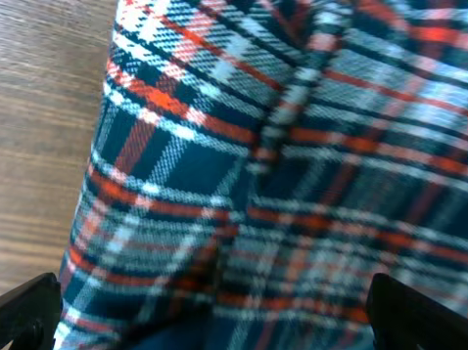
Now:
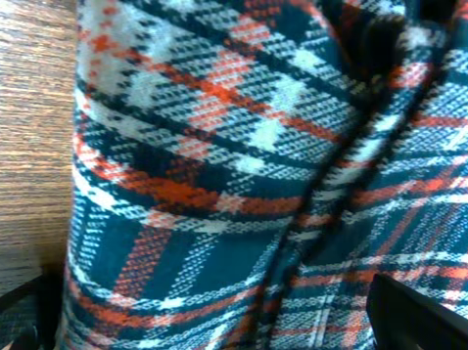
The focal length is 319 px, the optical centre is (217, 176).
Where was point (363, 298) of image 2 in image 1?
[309, 240]
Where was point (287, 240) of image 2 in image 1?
[245, 171]
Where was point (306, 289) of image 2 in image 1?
[260, 221]
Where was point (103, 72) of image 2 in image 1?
[128, 18]
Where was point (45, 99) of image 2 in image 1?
[95, 42]
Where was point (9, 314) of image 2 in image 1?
on the gripper
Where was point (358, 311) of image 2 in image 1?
[303, 252]
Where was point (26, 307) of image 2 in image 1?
on the gripper
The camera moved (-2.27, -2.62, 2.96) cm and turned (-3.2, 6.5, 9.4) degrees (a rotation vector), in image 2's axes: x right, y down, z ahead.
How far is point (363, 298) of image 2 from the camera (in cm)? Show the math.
In image 1: (309, 240)
Lens distortion: small
Without the rotation = (309, 240) rotated by (3.2, -6.5, -9.4) degrees = (278, 208)
Parallax in y = 208 - 298 = -90 px
Pixels from centre = 208 - 176 = 32 px
Depth = (focal length * move down - pixels from centre * move ahead) / parallax = (319 * (-2.62) - 32 * 2.96) / (-90) = (-835.78 - 94.72) / (-90) = -930.5 / (-90) = 10.3 cm
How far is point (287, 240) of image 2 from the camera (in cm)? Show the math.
In image 1: (245, 171)
Lens distortion: small
Without the rotation = (245, 171) rotated by (3.2, -6.5, -9.4) degrees = (206, 152)
Parallax in y = 152 - 240 = -88 px
Pixels from centre = 152 - 176 = -24 px
Depth = (focal length * move down - pixels from centre * move ahead) / parallax = (319 * (-2.62) - (-24) * 2.96) / (-88) = (-835.78 - (-71.04)) / (-88) = -764.74 / (-88) = 8.7 cm
